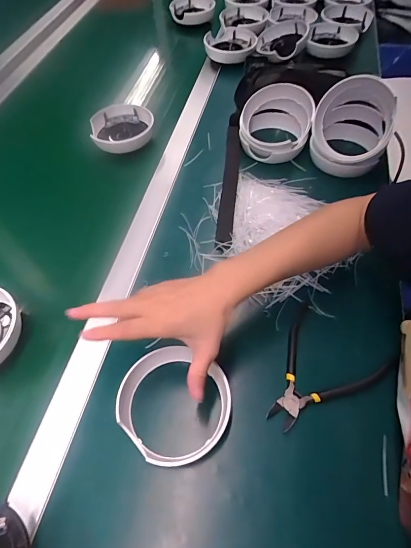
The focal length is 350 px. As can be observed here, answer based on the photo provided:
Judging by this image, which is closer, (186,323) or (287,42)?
(186,323)

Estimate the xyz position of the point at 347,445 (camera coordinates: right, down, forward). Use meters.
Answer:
(0.147, 0.178, 0.360)

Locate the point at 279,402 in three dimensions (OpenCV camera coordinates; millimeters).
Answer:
(80, 139, 374)

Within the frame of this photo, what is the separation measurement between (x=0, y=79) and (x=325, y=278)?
92.1 centimetres

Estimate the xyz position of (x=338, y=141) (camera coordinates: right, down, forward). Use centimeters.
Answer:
(24.3, -24.1, 63.1)

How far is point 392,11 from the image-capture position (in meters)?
1.100

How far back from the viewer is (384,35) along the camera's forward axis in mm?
1126

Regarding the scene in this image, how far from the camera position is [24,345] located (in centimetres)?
44.5

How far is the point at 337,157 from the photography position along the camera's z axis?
1.808ft

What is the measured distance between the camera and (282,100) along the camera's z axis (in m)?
0.606

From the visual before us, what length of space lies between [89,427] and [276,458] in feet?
0.645

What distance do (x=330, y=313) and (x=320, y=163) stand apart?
10.82 inches

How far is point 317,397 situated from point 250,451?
91 millimetres

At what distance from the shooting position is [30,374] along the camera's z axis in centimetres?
44.4

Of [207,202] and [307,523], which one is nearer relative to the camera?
[307,523]

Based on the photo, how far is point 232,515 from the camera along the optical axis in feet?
1.086

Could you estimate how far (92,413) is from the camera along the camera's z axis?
365 mm

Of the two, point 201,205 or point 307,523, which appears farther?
point 201,205

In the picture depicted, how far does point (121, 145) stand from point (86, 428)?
1.475ft

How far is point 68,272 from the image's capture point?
105.5 cm

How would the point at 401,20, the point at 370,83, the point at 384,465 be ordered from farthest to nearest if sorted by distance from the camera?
the point at 401,20
the point at 370,83
the point at 384,465

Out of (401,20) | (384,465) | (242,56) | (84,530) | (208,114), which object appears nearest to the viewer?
(84,530)

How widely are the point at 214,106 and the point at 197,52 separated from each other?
0.443m
